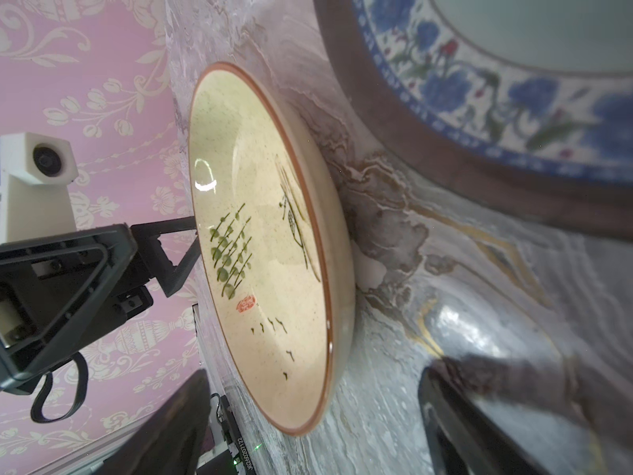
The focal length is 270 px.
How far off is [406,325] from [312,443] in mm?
145

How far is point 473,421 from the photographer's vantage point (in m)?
0.068

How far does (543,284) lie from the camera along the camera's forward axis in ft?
0.209

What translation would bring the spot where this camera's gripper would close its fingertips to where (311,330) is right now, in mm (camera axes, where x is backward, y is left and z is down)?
(-49, 0, -2)

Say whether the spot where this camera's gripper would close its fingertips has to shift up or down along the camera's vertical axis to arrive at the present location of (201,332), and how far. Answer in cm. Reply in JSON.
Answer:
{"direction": "down", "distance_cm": 14.0}

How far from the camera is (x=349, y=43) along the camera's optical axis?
77 millimetres

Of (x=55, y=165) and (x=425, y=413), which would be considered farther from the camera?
(x=55, y=165)

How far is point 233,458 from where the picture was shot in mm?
400

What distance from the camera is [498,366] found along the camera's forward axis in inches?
3.00

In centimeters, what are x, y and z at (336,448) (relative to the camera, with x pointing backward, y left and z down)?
(-16.4, -1.2, 11.9)

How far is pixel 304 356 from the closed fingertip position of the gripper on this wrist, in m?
0.059

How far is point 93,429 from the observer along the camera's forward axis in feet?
1.963

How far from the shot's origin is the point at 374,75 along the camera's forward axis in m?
0.074

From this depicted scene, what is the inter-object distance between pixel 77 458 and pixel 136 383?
0.594 feet

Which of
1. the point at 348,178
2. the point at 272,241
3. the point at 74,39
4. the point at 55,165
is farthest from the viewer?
the point at 74,39

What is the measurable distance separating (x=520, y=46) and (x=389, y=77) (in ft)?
0.093

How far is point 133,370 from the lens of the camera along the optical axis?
0.591 meters

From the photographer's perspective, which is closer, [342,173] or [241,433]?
[342,173]

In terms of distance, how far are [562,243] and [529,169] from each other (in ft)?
0.069

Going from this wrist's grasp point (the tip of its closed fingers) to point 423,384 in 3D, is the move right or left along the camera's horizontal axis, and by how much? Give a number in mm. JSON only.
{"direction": "right", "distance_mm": 36}

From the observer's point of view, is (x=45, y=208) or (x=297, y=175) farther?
(x=45, y=208)

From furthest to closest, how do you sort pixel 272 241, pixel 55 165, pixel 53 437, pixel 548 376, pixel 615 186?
1. pixel 53 437
2. pixel 55 165
3. pixel 272 241
4. pixel 548 376
5. pixel 615 186

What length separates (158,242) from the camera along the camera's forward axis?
0.239 m

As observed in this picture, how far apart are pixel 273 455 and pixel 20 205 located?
296 millimetres

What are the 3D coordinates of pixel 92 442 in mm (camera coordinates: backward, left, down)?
(-609, 511, 436)

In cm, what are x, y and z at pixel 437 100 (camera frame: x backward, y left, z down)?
(-6.6, -3.0, -3.2)

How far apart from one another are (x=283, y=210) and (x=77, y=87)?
1.349 ft
